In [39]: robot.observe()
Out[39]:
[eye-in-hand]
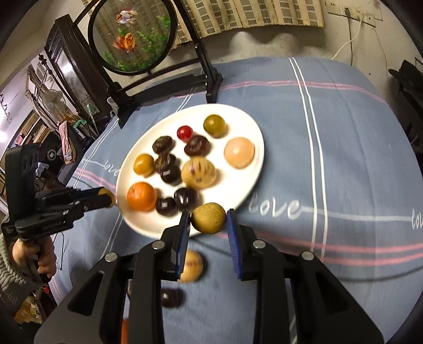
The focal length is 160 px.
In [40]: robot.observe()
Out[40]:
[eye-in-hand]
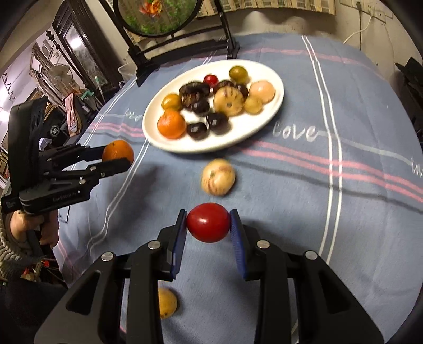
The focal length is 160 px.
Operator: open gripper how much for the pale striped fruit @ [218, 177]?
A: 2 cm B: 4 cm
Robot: B
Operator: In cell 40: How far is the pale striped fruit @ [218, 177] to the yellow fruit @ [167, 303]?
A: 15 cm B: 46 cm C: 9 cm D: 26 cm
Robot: A
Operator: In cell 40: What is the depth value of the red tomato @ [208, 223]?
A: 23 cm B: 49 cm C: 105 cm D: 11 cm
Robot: D
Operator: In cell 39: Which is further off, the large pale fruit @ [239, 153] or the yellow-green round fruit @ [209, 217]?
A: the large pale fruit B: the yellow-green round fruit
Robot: A
